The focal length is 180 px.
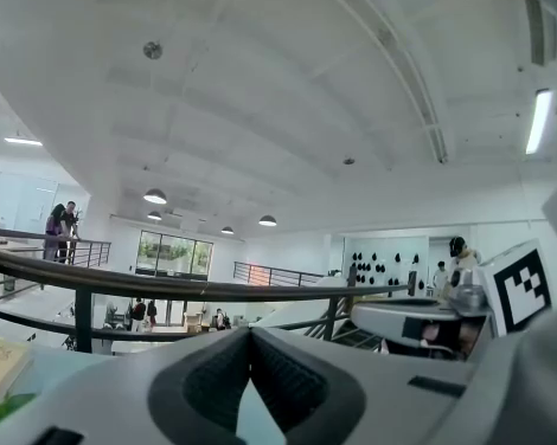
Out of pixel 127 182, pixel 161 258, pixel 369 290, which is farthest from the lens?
pixel 161 258

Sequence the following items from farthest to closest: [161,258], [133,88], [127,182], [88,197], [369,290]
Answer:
[161,258], [127,182], [88,197], [133,88], [369,290]

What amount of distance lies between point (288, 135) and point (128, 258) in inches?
267.30

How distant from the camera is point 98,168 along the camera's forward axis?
2871mm

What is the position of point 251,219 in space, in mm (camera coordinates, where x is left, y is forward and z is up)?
(1084, 7301, 130)

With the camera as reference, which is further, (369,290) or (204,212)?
(204,212)

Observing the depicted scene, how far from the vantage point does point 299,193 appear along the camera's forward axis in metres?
5.636

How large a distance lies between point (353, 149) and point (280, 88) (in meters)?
2.000

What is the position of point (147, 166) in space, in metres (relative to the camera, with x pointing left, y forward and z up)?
(3.631, 4.170, 1.705)

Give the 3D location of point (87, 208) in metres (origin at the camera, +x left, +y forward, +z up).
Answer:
(4.684, 2.942, 0.472)

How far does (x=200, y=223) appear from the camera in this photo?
6.644m

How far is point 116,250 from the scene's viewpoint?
16.186ft

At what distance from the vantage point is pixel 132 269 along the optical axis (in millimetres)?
5185

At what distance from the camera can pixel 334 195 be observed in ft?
16.022

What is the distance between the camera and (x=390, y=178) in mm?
3881

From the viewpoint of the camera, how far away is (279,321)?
103.80 inches

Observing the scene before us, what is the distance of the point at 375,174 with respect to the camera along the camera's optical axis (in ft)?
13.687

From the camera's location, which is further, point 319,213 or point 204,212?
point 204,212

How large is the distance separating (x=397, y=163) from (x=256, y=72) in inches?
136.60

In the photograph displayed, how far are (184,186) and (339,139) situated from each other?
4.695 meters

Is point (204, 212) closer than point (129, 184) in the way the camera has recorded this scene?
No

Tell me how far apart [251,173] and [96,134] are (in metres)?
3.756

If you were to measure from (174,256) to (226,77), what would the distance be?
625.6cm
